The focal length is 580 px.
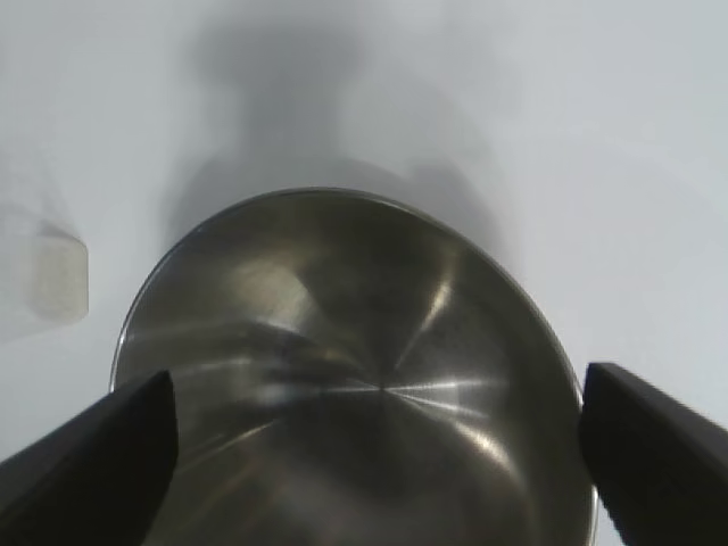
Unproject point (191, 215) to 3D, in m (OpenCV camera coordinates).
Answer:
(-0.110, -0.028, 0.367)

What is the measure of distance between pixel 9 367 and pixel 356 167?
265mm

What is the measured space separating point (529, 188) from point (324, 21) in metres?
0.15

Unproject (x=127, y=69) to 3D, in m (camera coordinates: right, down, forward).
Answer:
(-0.155, -0.124, 0.382)

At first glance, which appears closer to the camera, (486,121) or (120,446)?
(120,446)

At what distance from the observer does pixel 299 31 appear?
13.78 inches

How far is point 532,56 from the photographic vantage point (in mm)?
313

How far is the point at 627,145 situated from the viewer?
11.80 inches

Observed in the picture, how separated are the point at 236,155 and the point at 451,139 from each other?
0.433 feet

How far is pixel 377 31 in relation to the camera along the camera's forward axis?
337 millimetres

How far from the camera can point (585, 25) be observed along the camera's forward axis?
1.004 feet

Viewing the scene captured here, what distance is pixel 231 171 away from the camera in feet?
1.18

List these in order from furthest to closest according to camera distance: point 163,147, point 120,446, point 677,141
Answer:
point 163,147 → point 677,141 → point 120,446

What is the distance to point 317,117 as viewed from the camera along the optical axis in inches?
13.63

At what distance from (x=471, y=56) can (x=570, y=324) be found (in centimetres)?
15.5

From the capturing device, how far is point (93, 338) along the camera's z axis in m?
0.37

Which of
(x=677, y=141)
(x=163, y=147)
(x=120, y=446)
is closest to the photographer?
(x=120, y=446)

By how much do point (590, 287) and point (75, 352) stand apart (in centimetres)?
31.2

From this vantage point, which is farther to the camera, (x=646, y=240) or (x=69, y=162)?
(x=69, y=162)

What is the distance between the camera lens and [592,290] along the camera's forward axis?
303 millimetres

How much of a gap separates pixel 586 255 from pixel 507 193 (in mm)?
52

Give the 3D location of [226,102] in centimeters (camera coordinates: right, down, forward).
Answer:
(-8.7, -9.7, 36.3)
